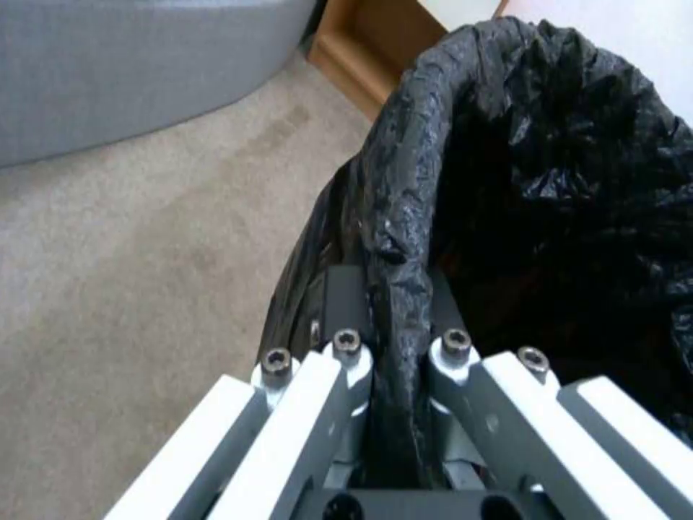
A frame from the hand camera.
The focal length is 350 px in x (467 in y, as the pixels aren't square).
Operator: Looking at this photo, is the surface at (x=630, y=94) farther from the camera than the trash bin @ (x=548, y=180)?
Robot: no
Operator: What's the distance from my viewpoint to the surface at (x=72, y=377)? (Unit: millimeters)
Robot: 376
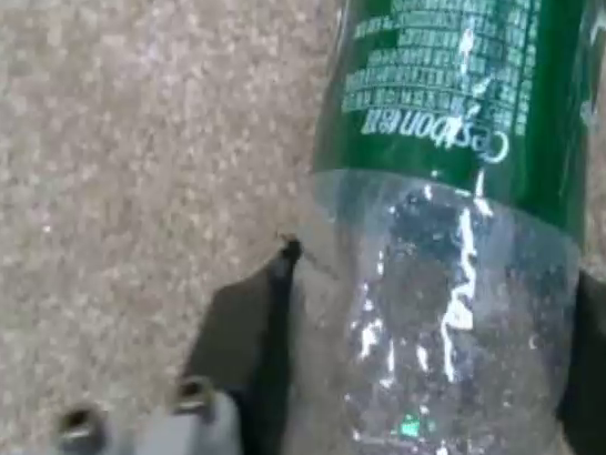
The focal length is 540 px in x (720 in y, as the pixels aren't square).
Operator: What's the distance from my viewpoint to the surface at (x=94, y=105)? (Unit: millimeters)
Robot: 163
